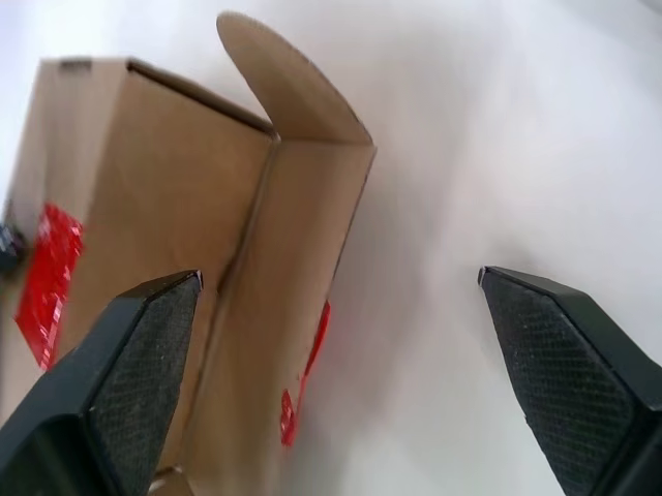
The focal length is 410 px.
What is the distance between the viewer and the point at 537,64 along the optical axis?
0.102 m

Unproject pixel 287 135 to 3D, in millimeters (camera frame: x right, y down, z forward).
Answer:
(-12, -36, 130)

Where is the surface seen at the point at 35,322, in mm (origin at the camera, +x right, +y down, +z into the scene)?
(-89, 23, 124)

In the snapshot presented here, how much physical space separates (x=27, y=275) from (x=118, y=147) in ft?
0.205

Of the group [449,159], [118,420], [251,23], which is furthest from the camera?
[449,159]

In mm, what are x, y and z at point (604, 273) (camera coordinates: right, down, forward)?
(64, 6, 92)

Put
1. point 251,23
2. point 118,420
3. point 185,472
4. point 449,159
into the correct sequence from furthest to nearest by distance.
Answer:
point 185,472 → point 449,159 → point 251,23 → point 118,420

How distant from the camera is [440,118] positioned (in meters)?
0.116

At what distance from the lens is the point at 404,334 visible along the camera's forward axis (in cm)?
11.4

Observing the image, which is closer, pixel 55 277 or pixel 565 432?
pixel 565 432

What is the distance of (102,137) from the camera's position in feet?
0.348

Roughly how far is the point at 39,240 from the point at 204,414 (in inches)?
3.24

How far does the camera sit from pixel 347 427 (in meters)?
0.122

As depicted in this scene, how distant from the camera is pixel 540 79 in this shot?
0.102m

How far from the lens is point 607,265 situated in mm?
92

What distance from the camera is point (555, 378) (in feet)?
0.234

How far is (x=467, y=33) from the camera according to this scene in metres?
0.113

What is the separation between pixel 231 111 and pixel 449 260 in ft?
0.277

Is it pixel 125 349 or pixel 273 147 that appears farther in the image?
pixel 273 147

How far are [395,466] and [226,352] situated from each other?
6.8cm

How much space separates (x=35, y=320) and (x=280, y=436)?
83 millimetres

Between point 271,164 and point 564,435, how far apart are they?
116 mm

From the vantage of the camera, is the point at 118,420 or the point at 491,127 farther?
the point at 491,127
